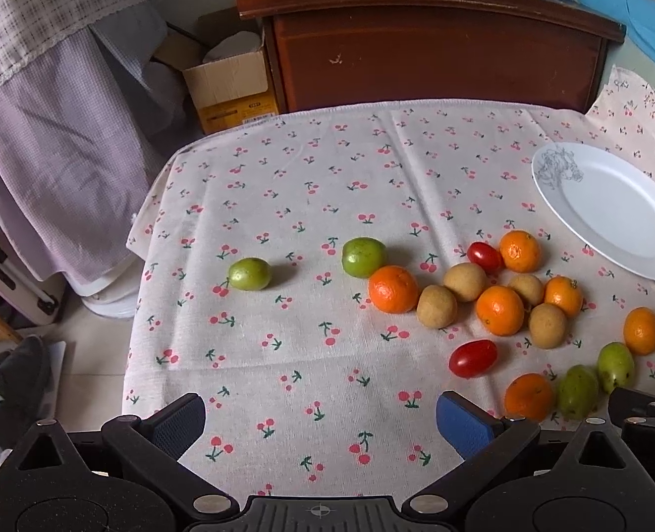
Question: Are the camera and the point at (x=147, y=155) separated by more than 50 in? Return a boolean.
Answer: False

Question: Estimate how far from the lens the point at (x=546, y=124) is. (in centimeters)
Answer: Its depth is about 40.2 cm.

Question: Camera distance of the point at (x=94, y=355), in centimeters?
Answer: That's 62.7 cm.

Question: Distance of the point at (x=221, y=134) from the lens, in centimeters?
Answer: 42.4 cm.

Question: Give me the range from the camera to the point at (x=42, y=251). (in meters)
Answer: 0.526 m or so.

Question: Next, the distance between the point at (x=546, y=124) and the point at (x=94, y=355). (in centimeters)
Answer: About 87.3 cm.

